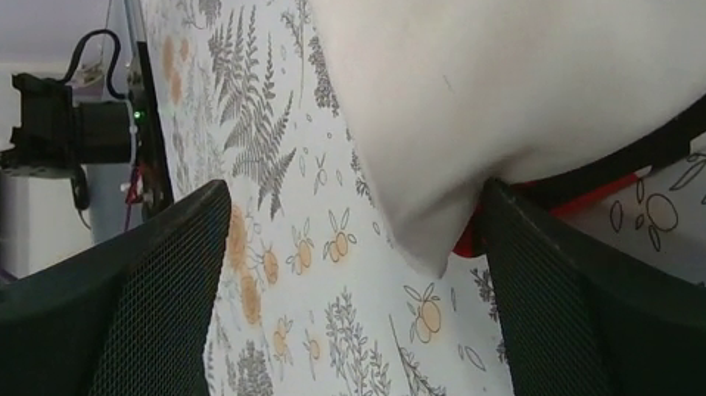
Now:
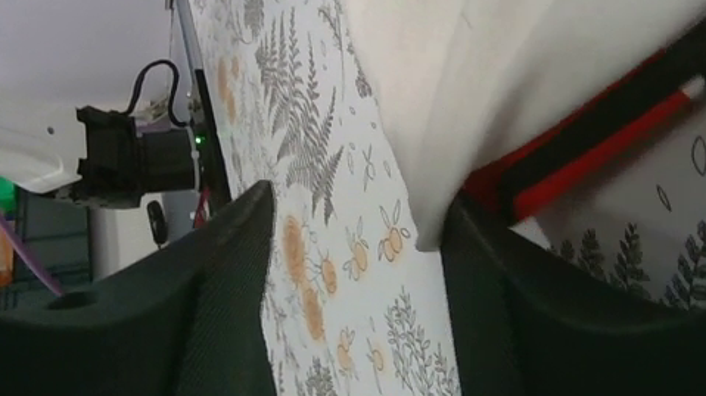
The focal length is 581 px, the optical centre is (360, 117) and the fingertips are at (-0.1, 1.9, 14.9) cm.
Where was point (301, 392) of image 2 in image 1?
[231, 371]
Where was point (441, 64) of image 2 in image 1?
[419, 110]
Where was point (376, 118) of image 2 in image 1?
[334, 130]
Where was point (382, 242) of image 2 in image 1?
[328, 243]
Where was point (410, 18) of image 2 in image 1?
[384, 61]
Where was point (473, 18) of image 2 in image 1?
[455, 81]
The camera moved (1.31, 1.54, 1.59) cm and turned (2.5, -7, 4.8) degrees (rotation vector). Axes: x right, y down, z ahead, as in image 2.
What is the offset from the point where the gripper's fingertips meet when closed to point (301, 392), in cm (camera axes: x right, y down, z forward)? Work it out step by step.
Same point in image 1: (231, 371)
Lens distortion: small
With the camera's turn undone = (231, 371) rotated by (-2.5, 7, -4.8) degrees = (325, 404)
Parallax in x = 325 - 301 = 24 px
Pixels from centre = 325 - 360 = -35 px
Depth = (focal length * move right - pixels from centre * move ahead) / parallax = (581 * 1.31 - (-35) * 1.59) / 24 = (761.11 - (-55.65)) / 24 = 816.76 / 24 = 34.0 cm
Right of the camera: about -3.5 cm
Down from the camera: about 16.3 cm
Offset = (right, down, depth) - fingertips = (-3.5, 16.3, 34.0) - (-0.1, 1.9, 14.9) = (-3.4, 14.4, 19.1) cm
If I closed now, would that point be between the fingertips? no
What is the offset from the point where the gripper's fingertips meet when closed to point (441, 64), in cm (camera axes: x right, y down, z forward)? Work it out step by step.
Same point in image 1: (419, 110)
Lens distortion: small
With the camera's turn undone = (419, 110) rotated by (-2.5, 7, -4.8) degrees = (492, 127)
Parallax in y = 127 - 64 = 63 px
Pixels from centre = 127 - 117 = 10 px
Depth = (focal length * move down - pixels from centre * move ahead) / parallax = (581 * 1.54 - 10 * 1.59) / 63 = (894.74 - 15.9) / 63 = 878.84 / 63 = 13.9 cm
Right of the camera = (x - centre x) * depth / focal length = (441 - 360) * 13.9 / 581 = 1.9 cm
Down from the camera = (y - centre y) * depth / focal length = (64 - 117) * 13.9 / 581 = -1.3 cm
Offset = (right, down, depth) - fingertips = (1.9, -1.3, 13.9) - (-0.1, 1.9, 14.9) = (2.0, -3.2, -1.0) cm
If I closed now, would that point be between the fingertips? no
